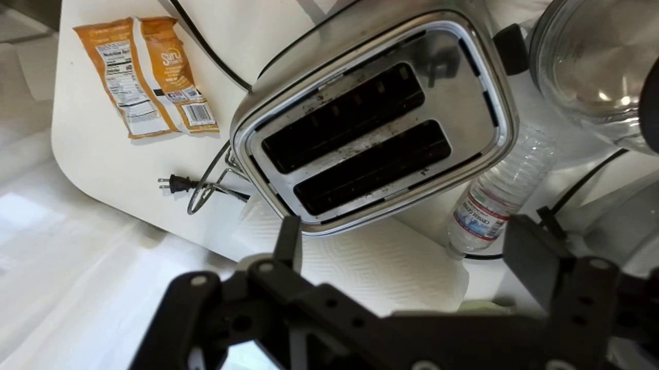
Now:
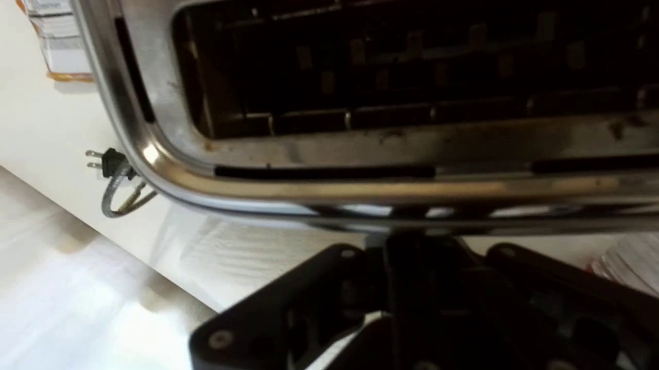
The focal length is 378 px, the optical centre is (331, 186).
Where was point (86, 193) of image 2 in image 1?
[157, 207]
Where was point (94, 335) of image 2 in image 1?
hidden
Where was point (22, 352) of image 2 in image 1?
[135, 315]
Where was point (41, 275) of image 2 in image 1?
[137, 265]
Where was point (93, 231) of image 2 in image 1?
[163, 232]
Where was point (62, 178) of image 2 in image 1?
[139, 200]
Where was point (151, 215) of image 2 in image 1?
[202, 213]
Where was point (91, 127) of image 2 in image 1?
[157, 163]
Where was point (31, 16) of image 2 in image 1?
[120, 106]
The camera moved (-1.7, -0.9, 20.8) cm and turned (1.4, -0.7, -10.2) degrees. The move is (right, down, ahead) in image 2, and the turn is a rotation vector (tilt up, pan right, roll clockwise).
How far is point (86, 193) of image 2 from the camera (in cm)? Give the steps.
Match in image 1: (157, 207)
Lens distortion: small
Without the rotation = (157, 207) rotated by (-1.4, 0.7, 10.2) degrees = (161, 185)
Parallax in x = 161 - 86 = 75 px
Pixels from centre = 161 - 331 = -170 px
Depth = (focal length × move right - pixels from centre × move ahead) / parallax = (378 × (-1.7) - (-170) × 20.8) / 75 = (-642.6 - (-3536)) / 75 = 2893.4 / 75 = 38.6 cm
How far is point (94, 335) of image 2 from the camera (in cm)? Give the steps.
Match in image 1: hidden, so can't triangulate
Estimated depth ≈ 40.8 cm
